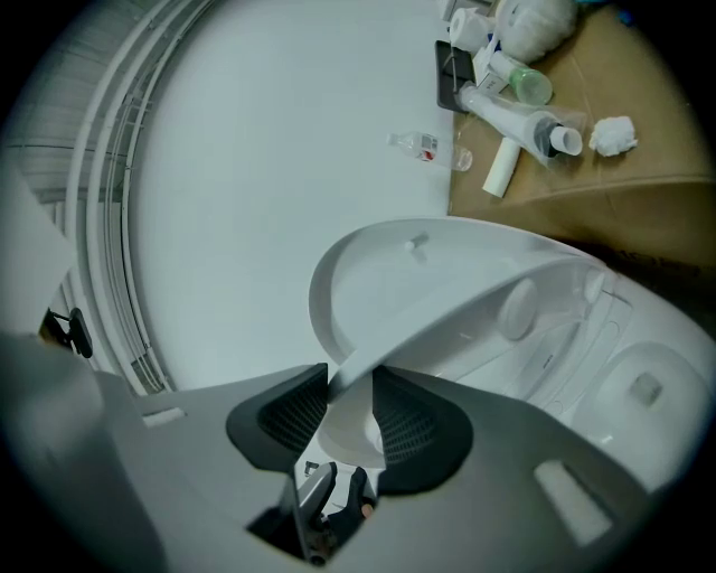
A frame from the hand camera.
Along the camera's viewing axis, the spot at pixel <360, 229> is 25.1 centimeters out.
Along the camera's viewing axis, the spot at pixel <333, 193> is 47.1 centimeters out.
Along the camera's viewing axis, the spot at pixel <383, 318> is 31.6 centimeters out.
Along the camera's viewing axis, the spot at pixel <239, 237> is 54.0 centimeters out.
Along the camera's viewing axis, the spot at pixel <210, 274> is 59.9 centimeters out.
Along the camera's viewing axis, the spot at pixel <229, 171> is 47.3 centimeters out.
